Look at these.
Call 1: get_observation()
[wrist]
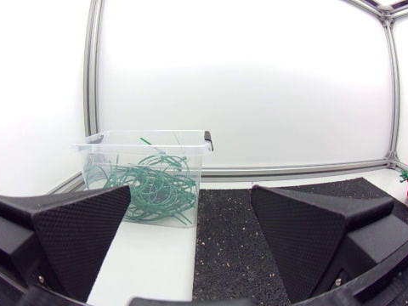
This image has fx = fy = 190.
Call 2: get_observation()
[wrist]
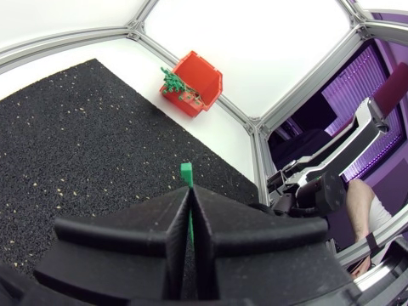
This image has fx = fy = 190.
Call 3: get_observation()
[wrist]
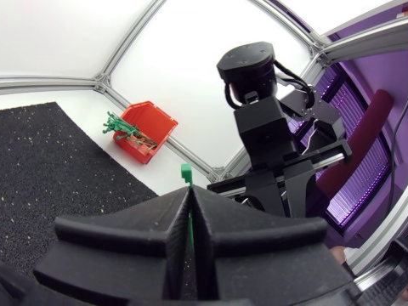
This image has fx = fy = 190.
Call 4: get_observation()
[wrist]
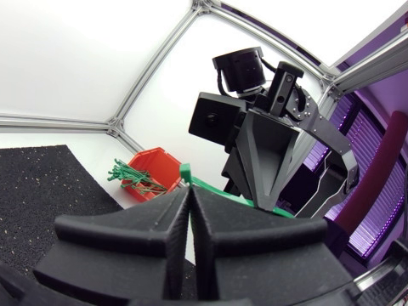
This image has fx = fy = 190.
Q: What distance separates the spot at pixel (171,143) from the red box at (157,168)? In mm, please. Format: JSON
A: {"answer_mm": 149}
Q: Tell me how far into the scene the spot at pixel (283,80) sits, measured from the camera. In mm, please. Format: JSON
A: {"answer_mm": 144}
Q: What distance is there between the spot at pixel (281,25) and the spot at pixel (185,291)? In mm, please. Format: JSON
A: {"answer_mm": 889}
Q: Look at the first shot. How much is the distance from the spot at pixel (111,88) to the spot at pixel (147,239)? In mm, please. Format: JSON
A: {"answer_mm": 499}
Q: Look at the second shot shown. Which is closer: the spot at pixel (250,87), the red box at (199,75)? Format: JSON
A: {"answer": "red box at (199,75)"}
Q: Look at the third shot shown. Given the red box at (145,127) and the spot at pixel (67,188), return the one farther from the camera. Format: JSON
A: {"answer": "red box at (145,127)"}
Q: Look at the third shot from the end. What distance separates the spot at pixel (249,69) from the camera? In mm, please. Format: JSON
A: {"answer_mm": 726}
